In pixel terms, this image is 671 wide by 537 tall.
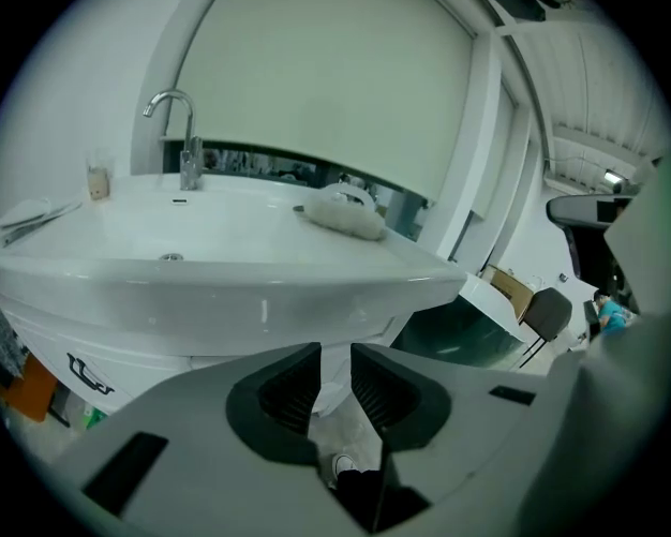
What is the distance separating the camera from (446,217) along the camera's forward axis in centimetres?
91.4

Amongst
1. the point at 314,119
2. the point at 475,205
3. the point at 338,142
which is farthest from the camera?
the point at 475,205

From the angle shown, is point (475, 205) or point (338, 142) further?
point (475, 205)

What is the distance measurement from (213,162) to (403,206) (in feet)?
4.903

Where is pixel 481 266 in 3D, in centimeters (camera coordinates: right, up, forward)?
(160.2, 1.3, 141.8)

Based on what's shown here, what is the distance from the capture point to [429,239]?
1.037 m

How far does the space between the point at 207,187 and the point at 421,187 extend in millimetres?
1064

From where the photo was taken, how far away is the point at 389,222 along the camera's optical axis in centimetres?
136.3

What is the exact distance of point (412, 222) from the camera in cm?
134.9

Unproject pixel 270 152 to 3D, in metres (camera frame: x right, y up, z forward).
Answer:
(-0.325, 0.584, 0.669)

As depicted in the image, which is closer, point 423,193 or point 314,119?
point 314,119

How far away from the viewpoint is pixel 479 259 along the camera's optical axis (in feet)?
4.711

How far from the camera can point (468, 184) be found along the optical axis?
789 mm

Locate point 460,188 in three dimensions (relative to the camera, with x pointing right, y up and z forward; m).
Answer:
(0.790, 0.501, 0.803)

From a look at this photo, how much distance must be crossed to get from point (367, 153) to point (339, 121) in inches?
7.67

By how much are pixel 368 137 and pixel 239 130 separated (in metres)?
0.547

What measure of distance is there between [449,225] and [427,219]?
17.0cm

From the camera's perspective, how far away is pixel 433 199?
0.954m

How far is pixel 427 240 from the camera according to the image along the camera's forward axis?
105.2 centimetres

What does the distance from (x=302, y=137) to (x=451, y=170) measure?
37.44 inches

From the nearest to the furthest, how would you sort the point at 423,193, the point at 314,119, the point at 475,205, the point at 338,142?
the point at 314,119 < the point at 338,142 < the point at 423,193 < the point at 475,205

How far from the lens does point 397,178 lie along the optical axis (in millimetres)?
776
